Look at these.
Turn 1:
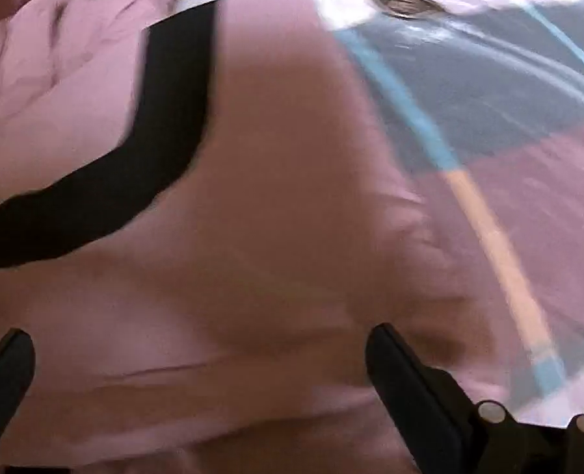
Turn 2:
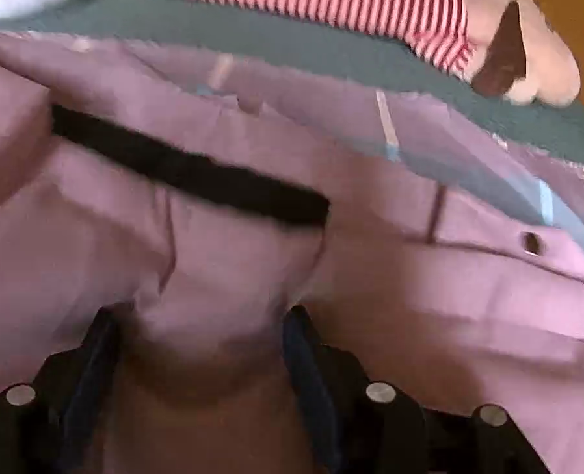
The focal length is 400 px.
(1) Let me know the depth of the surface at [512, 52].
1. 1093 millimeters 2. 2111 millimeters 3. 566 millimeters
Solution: 3.
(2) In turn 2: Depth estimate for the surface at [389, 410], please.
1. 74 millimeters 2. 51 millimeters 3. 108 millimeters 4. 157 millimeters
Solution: 1.
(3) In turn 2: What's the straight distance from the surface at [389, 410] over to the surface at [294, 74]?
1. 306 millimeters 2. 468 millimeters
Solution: 2.
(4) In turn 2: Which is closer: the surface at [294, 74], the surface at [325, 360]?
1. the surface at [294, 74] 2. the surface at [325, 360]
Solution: 2.
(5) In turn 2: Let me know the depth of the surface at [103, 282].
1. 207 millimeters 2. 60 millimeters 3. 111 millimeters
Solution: 3.
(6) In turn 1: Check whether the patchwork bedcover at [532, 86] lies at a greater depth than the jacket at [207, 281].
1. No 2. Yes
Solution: 2.
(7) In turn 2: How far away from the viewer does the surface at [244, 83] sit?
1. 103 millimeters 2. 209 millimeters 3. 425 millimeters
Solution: 3.
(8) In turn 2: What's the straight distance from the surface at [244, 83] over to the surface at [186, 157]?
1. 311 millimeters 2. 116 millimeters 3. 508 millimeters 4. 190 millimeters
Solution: 1.
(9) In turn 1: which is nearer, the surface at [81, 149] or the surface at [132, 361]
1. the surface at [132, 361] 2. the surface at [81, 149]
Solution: 1.
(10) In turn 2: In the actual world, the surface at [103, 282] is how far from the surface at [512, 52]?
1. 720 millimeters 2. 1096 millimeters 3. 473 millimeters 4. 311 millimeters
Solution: 1.
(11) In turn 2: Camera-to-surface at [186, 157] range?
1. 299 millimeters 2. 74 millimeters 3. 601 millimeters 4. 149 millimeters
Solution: 4.
